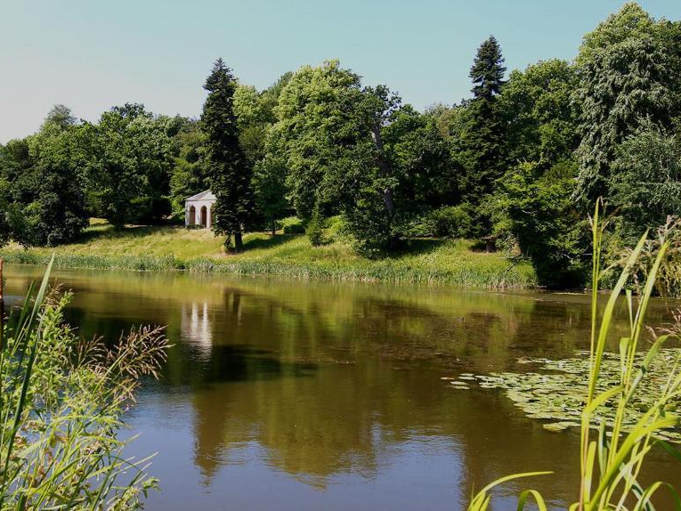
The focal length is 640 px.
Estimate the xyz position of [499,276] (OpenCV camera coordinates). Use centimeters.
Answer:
(813, 107, 3298)

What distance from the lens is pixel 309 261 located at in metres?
40.9

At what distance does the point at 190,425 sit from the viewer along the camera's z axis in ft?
26.5

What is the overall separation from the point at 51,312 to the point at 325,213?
41652mm

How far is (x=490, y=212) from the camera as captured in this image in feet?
121

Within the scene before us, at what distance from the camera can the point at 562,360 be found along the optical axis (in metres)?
13.1

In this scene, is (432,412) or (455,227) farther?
(455,227)

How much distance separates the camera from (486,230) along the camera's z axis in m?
38.0

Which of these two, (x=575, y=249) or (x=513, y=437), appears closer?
(x=513, y=437)

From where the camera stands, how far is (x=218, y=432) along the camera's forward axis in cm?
789

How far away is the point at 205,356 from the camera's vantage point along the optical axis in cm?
1242

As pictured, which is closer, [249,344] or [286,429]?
[286,429]

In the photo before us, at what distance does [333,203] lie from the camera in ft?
139

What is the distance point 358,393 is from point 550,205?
2557cm

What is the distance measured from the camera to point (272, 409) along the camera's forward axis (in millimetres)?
8981

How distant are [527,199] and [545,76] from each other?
14058mm

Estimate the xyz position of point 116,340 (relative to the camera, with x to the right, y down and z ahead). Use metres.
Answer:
(-4.52, 1.71, 12.82)

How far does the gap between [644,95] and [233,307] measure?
22.5 meters

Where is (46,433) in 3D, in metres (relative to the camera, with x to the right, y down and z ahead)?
(-1.88, 1.14, 4.07)

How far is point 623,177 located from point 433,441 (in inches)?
972

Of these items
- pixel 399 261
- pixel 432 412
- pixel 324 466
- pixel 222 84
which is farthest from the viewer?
pixel 222 84

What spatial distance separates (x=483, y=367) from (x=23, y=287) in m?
19.5

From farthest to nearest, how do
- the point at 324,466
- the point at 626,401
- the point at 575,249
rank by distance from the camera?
the point at 575,249, the point at 324,466, the point at 626,401
